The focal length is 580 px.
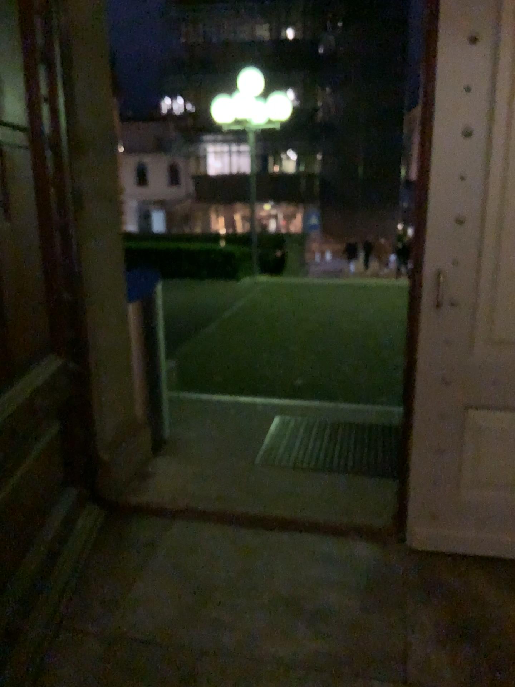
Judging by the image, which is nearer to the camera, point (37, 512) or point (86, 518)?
point (37, 512)

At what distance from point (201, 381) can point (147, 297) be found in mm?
1437

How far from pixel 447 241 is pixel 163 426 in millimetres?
2178

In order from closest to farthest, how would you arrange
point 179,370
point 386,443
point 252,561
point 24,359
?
point 24,359, point 252,561, point 386,443, point 179,370

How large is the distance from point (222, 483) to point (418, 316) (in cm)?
138

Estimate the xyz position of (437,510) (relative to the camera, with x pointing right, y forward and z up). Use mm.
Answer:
(757, 2438, -728)

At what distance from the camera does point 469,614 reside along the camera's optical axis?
2.10 m

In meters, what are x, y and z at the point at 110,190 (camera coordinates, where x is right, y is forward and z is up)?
(-0.71, 2.82, 0.70)

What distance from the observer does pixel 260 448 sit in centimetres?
342

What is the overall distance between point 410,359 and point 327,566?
90cm

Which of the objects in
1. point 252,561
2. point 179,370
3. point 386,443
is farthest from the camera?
point 179,370

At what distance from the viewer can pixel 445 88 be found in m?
2.05

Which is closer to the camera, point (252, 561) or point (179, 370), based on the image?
point (252, 561)

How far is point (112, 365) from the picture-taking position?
2.90m

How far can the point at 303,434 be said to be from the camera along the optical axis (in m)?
3.58

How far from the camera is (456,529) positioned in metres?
2.43

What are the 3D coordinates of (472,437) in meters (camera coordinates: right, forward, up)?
(0.87, 2.34, -0.41)

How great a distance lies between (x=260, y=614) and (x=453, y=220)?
1.60 meters

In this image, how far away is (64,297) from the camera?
2342mm

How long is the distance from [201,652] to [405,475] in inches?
42.0

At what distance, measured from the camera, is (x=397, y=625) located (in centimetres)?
205

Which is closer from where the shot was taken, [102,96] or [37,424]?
[37,424]

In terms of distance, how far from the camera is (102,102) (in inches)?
104
